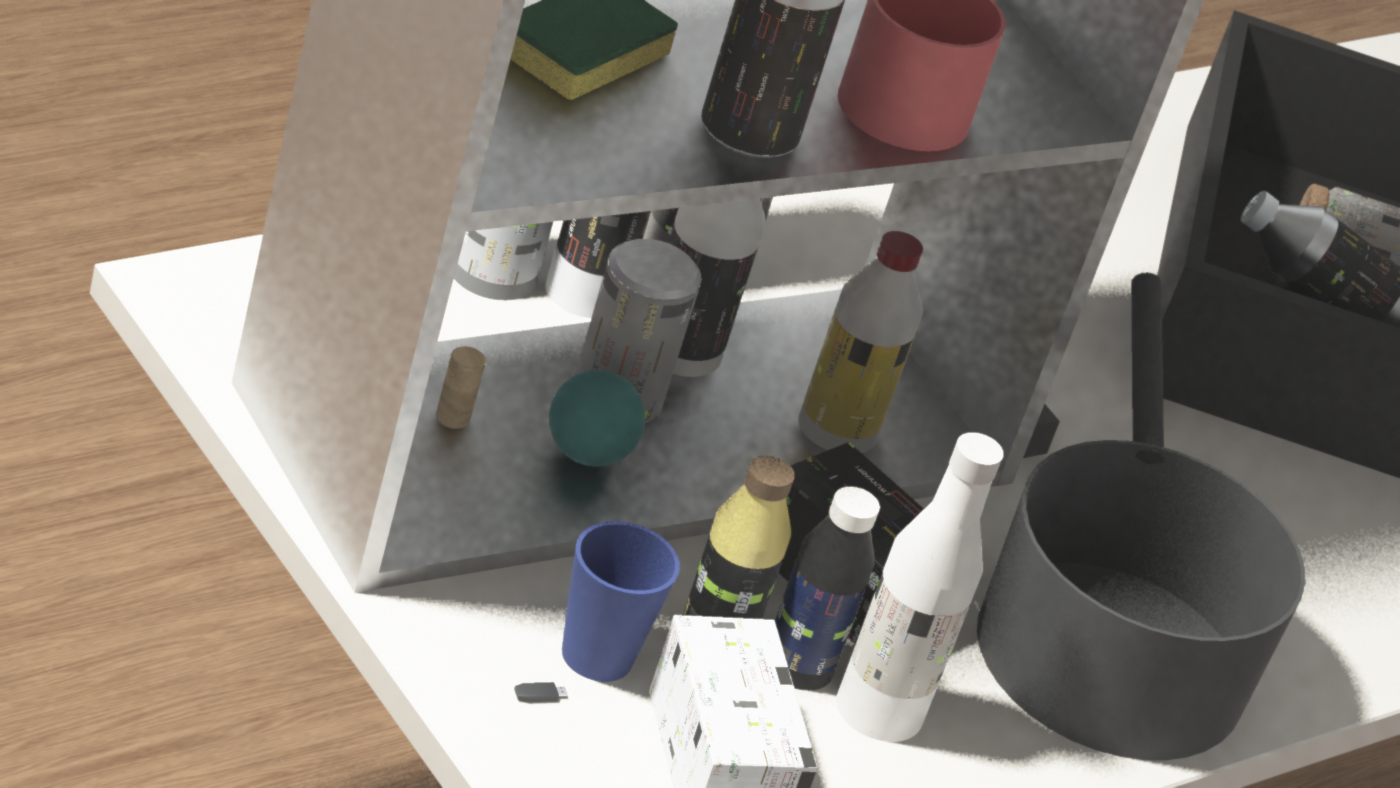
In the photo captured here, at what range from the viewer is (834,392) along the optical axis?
2508 millimetres

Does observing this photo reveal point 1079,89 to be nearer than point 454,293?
Yes

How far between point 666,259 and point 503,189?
30.8cm

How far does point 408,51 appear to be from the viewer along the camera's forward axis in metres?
2.150

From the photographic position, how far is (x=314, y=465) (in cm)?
234.8

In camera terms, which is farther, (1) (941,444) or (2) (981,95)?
(1) (941,444)

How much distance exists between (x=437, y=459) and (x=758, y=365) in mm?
289

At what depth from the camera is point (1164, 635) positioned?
2.308 meters

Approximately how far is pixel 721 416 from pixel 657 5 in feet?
1.063

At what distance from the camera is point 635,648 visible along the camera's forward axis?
7.538 feet

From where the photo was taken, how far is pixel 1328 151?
9.845ft

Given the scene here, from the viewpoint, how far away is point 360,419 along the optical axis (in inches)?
89.60

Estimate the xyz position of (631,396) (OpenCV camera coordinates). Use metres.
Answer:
(-0.047, 0.002, 2.427)

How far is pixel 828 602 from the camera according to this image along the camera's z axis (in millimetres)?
2303

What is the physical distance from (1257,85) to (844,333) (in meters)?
0.656

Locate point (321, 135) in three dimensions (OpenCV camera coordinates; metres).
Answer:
(-0.243, -0.166, 2.274)

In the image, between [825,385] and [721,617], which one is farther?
[825,385]

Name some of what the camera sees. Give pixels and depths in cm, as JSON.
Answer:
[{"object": "cup", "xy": [615, 597], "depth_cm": 225.2}]
